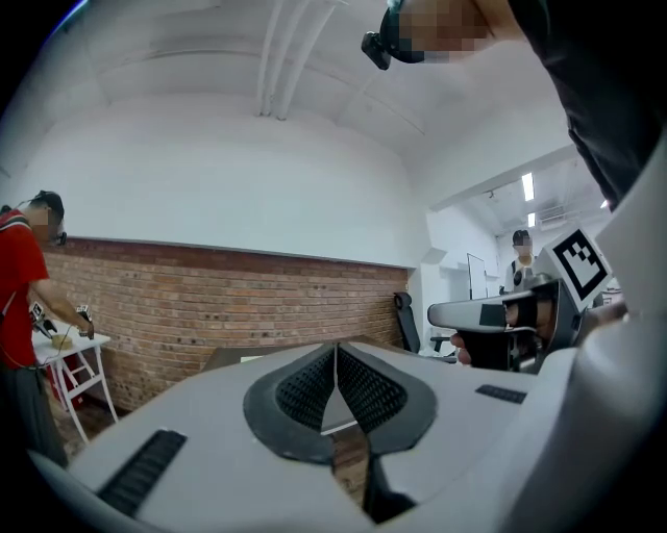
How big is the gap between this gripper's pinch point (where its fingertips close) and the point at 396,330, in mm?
1737

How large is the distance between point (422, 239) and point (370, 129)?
1.63 m

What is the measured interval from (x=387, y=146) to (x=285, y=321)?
2.62 metres

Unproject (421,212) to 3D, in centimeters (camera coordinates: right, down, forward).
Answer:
(101.6, -61.5, 167.4)

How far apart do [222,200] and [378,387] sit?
126.1cm

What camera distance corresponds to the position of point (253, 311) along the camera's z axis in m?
1.01

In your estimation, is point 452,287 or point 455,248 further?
point 455,248

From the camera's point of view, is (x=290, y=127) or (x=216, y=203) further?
(x=290, y=127)

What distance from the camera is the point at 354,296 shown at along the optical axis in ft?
4.62

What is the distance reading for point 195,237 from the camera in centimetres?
79.3

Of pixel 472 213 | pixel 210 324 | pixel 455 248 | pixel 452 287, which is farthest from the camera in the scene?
pixel 472 213

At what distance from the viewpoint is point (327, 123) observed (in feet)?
4.92

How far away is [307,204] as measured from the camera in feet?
3.91

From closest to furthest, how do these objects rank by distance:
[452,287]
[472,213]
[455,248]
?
[452,287], [455,248], [472,213]

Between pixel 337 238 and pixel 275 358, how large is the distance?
120.6cm

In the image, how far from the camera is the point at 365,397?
0.07 metres

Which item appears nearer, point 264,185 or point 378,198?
point 264,185

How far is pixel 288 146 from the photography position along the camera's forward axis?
120.1 centimetres

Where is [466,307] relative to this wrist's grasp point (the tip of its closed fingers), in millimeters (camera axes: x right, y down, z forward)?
(108, -15, 3)

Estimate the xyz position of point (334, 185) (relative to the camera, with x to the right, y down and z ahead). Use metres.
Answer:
(-0.015, -0.724, 1.345)

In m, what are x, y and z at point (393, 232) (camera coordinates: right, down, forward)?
(0.612, -0.341, 1.589)

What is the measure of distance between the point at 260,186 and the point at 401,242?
1453 mm

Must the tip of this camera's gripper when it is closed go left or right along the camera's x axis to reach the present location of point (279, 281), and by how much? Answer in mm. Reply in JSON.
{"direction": "left", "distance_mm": 426}

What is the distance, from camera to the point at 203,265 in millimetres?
899

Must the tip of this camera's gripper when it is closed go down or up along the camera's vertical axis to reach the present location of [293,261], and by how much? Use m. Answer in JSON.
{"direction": "up", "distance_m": 0.076}

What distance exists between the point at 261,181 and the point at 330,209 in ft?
1.97

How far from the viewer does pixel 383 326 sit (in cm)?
150.1
